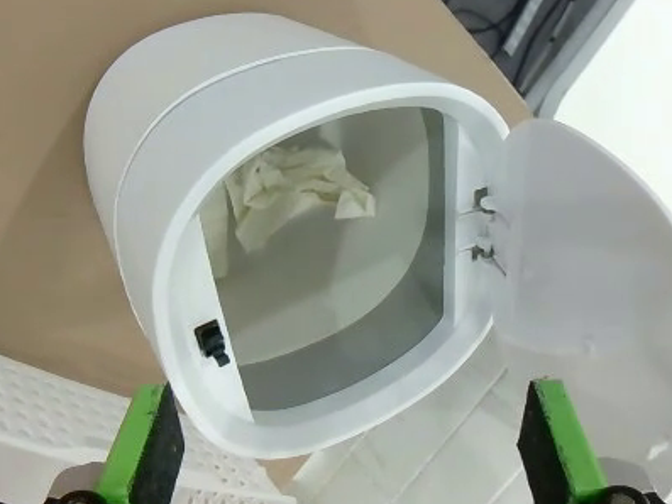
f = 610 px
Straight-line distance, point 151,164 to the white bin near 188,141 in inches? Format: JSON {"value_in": 0.7}
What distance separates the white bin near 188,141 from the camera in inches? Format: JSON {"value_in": 6.4}
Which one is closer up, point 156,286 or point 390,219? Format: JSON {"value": "point 156,286"}
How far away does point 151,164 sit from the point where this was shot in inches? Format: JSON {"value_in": 6.8}
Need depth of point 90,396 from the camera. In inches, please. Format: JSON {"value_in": 12.2}
